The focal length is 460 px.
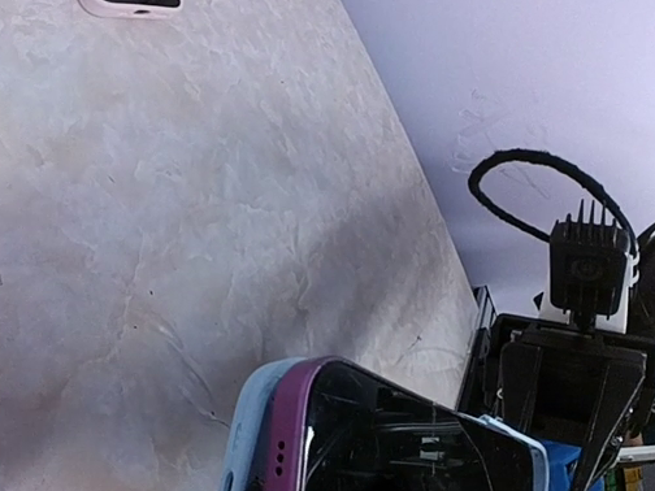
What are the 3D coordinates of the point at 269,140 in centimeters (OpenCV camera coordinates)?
(-4.1, -7.4, 31.8)

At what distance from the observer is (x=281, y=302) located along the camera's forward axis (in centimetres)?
27.4

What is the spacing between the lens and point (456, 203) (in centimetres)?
68.6

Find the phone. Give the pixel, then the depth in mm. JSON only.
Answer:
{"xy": [419, 486], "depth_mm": 83}

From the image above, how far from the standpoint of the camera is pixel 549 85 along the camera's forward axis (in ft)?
1.870

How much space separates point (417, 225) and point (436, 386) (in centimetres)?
18.8

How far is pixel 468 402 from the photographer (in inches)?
18.61

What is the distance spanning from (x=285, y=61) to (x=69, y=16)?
21.2 centimetres

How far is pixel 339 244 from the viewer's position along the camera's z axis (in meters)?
0.356

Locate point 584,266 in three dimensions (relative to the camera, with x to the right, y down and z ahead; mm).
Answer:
(109, 8, 175)

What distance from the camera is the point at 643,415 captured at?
19.5 cm

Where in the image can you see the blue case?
(243,433)

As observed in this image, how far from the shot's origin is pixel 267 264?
273 mm

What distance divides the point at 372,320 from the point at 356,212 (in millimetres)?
96

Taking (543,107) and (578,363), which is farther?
(543,107)

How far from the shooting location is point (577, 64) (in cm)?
54.2

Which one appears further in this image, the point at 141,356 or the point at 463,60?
the point at 463,60

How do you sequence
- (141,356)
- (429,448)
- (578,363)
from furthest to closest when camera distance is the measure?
(578,363) → (141,356) → (429,448)

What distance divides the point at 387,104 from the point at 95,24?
1.426 ft
